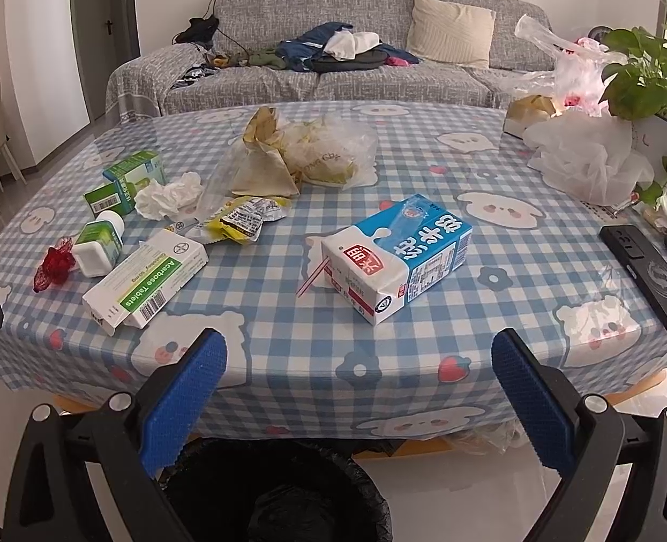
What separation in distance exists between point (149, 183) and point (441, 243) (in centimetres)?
36.3

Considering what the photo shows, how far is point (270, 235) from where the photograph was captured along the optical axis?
0.32 m

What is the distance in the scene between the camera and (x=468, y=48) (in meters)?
1.25

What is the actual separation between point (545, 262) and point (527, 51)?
179.8 centimetres

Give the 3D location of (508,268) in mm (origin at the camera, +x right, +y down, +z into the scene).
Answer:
(160, 0, 275)

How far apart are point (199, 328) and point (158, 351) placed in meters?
0.04

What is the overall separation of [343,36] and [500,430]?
145.3cm

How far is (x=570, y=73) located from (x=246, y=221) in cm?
62.9

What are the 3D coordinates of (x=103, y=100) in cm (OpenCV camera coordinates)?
(-248.8, -168.9, 249.6)

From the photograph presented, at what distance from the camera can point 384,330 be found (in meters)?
0.24

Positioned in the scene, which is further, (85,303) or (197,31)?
(197,31)

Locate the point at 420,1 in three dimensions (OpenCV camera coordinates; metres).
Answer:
(0.413, -1.362, 1.218)

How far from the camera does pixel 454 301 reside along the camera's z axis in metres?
0.25

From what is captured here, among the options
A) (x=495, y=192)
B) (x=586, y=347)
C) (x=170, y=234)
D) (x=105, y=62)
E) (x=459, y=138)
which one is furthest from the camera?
(x=105, y=62)

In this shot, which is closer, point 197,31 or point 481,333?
point 481,333

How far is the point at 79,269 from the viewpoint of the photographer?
0.951 feet

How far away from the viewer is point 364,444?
42.2cm

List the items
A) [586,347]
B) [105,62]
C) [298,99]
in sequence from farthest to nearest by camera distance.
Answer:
[105,62] > [298,99] > [586,347]

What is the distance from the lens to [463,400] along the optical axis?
0.796 feet

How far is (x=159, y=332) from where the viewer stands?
0.24 metres

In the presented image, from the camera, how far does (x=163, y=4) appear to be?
1.33 m

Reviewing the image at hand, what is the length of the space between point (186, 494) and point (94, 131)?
3282 mm
